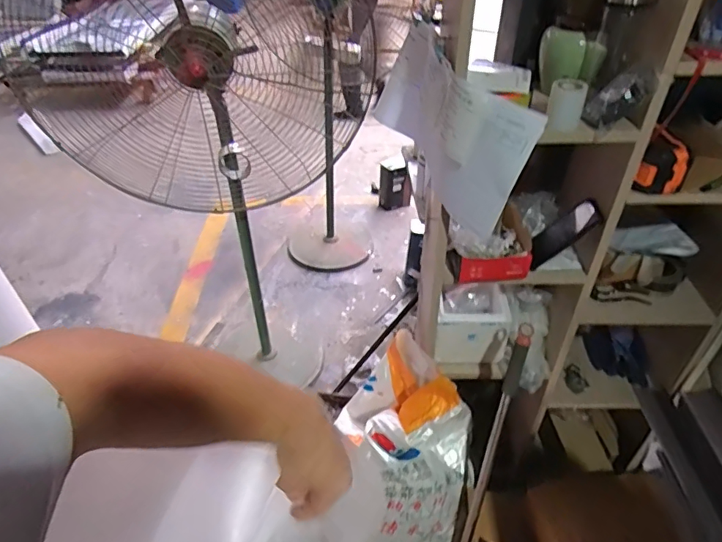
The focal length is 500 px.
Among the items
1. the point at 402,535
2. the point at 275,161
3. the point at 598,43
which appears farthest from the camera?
the point at 275,161

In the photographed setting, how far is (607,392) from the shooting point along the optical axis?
4.175ft

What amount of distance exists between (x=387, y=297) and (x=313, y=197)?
0.963m

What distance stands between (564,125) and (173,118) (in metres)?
0.848

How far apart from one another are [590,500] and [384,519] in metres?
0.456

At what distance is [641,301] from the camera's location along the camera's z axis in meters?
1.082

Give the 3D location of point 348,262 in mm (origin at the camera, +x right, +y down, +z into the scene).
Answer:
(-60, -42, 2481)

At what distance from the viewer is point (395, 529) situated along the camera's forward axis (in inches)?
46.32

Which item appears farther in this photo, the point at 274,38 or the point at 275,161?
the point at 274,38

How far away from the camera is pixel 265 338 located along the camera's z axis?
183.3 centimetres

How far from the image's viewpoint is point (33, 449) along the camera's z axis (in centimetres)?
24.0

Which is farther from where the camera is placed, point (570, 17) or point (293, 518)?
point (570, 17)

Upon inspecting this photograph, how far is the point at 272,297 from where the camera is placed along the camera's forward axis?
7.468 ft

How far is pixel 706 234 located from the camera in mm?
1029

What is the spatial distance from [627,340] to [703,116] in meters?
0.658

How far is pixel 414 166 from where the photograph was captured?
1591 millimetres

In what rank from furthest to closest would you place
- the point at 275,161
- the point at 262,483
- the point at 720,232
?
1. the point at 275,161
2. the point at 720,232
3. the point at 262,483

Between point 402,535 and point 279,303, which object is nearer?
point 402,535

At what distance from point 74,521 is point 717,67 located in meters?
0.946

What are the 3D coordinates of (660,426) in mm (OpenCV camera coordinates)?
(395, 205, 659)

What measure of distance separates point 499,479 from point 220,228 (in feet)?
5.932

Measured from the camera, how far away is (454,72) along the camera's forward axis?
73.8 cm

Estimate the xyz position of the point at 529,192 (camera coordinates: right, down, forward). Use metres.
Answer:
(0.375, -0.176, 1.119)
